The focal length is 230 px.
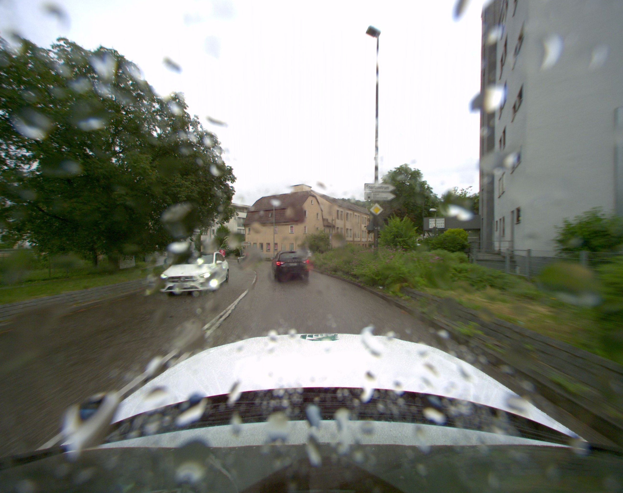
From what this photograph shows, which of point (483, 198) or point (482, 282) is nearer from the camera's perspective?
point (482, 282)

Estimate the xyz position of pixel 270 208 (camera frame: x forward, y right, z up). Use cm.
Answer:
(4359, -848, 682)

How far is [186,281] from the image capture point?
8.45 meters

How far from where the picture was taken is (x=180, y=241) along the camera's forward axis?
920 inches

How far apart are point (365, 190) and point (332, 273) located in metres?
4.66

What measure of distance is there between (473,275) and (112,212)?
15.0m

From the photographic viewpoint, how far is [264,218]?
43.6 m

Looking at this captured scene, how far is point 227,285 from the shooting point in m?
10.2

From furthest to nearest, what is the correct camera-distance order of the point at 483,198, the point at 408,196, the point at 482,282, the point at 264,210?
the point at 264,210
the point at 408,196
the point at 483,198
the point at 482,282

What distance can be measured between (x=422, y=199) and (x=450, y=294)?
3882cm

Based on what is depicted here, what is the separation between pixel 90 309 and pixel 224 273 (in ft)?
15.7

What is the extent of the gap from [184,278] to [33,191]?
8.42 meters

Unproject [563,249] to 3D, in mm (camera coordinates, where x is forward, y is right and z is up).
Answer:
(8063, 8569, -153)

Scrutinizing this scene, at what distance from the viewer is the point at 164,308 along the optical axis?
7.98 m

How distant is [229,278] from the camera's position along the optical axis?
12103 millimetres

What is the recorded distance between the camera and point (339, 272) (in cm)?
1153

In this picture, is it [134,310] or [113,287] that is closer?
[134,310]

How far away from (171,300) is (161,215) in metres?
12.1

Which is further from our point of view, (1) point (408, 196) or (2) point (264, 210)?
(2) point (264, 210)

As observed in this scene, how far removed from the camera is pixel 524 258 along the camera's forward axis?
9.05m

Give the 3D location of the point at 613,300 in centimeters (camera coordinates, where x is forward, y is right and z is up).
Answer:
(238, 304, -56)

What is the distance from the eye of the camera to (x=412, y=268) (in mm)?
6836

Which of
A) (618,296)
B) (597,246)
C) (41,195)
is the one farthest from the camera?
(41,195)
